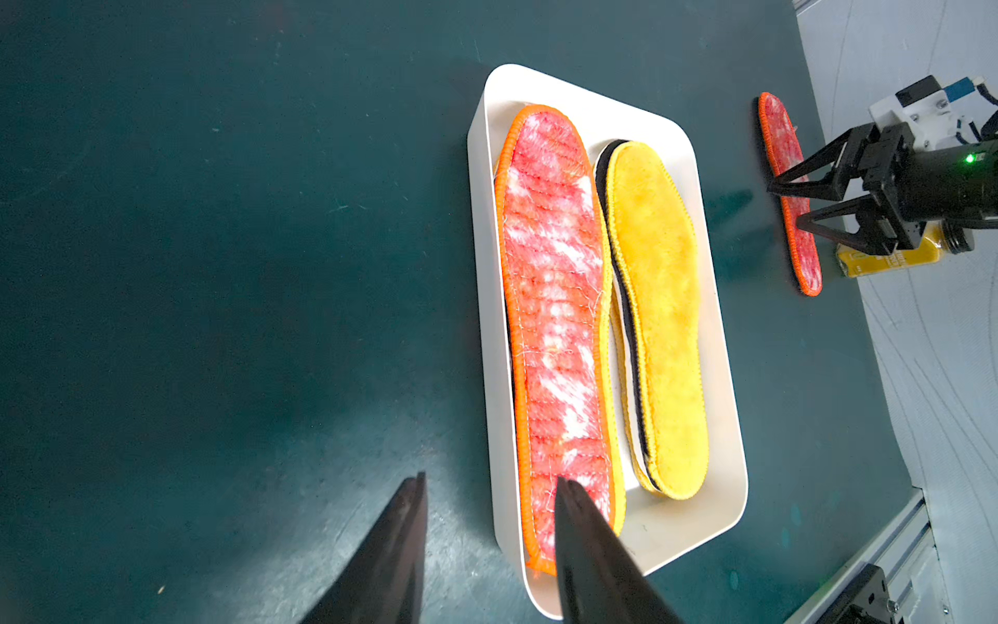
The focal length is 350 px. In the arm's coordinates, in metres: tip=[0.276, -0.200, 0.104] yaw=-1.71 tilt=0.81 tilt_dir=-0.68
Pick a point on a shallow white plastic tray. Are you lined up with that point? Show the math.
Shallow white plastic tray: pixel (667, 527)
Spot straight below the gripper: (406, 446)
Gap right in the image ≈ 0.163 m
Gap up in the image ≈ -0.056 m
Image right, in the arm's axes = (cos(yaw), sin(yaw)) = (cos(-1.71), sin(-1.71)) = (-0.139, -0.990)
Image up, in the arm's axes = (-sin(yaw), cos(yaw)) = (0.990, -0.139)
Move = gap right · image right + gap up · image up = 0.163 · (-0.139, -0.990) + (-0.056) · (0.990, -0.139) = (-0.078, -0.154) m
Target = tip + move = (0.276, -0.200) + (-0.078, -0.154) = (0.198, -0.354) m
Length of the move = √((-0.078)² + (-0.154)²) = 0.173 m
Lined up (within 0.02 m)? 0.173 ≥ 0.02, so no
